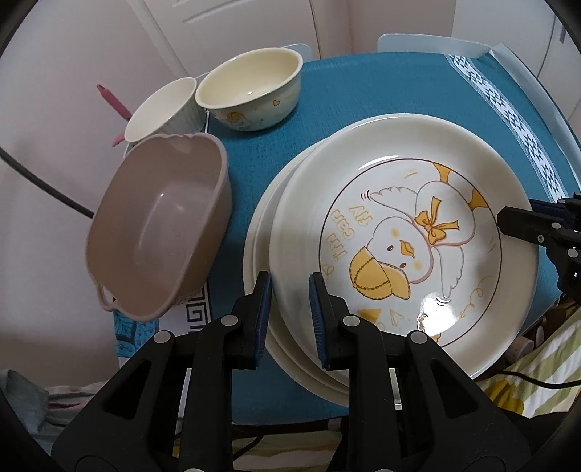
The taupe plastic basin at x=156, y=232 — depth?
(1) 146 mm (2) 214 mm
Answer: 2
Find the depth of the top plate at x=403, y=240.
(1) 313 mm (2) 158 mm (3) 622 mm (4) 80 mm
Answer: 2
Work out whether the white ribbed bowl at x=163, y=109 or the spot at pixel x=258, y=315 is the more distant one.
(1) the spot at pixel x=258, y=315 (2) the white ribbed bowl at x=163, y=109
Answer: 2
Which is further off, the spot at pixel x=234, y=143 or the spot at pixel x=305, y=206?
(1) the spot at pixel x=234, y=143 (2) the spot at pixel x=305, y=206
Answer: 1
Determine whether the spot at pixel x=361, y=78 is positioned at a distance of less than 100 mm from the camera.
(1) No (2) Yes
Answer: 1
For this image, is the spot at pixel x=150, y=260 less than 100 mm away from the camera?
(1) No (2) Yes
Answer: 1
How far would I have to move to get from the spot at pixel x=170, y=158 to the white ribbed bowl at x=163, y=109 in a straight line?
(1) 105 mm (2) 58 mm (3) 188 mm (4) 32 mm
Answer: 1
